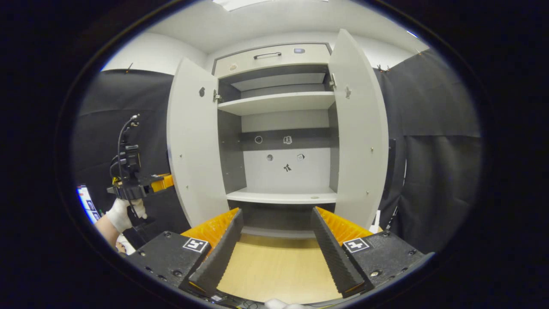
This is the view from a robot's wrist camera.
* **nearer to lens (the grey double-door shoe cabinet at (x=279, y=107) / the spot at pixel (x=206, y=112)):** the spot at pixel (x=206, y=112)
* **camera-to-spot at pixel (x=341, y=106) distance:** 38 cm
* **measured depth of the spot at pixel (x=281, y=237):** 61 cm
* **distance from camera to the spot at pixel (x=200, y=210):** 41 cm
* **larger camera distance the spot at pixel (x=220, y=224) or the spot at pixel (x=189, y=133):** the spot at pixel (x=189, y=133)
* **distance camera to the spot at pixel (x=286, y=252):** 55 cm
